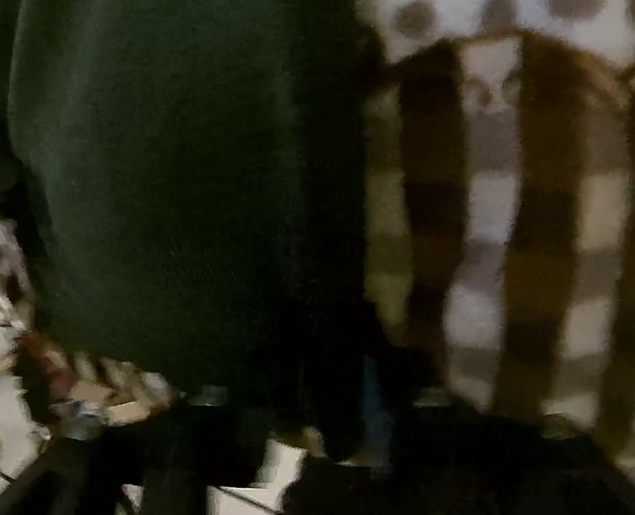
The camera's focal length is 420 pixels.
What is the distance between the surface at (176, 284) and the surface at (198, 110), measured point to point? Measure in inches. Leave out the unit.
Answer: 2.4
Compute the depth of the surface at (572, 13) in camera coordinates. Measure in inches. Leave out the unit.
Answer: 2.5
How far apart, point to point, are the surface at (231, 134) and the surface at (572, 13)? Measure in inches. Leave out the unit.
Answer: 3.5
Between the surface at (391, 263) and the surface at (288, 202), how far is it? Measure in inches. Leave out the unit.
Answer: 1.3
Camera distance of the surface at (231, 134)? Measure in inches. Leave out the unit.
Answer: 4.3
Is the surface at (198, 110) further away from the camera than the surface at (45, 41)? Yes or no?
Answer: no
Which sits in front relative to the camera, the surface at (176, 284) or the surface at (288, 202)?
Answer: surface at (288, 202)
